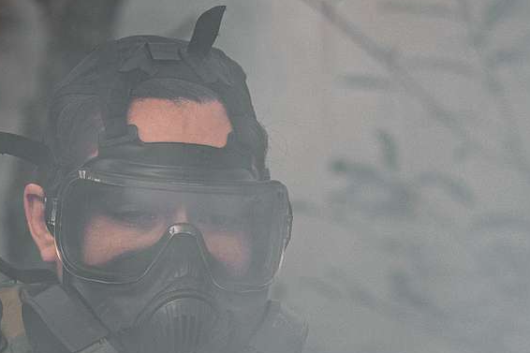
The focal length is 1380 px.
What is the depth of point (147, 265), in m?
0.967
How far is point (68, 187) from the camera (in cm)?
96.3
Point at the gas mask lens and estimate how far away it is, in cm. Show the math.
Pixel: (166, 213)
Edge pixels: (54, 224), (288, 230)
Apparent size = √((288 − 54)² + (230 − 224)²) = 234 px
True size ≈ 16.5 cm
Depth = focal length × true size ÷ apparent size = 1380 × 16.5 ÷ 234 = 97.3 cm
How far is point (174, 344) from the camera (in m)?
0.960
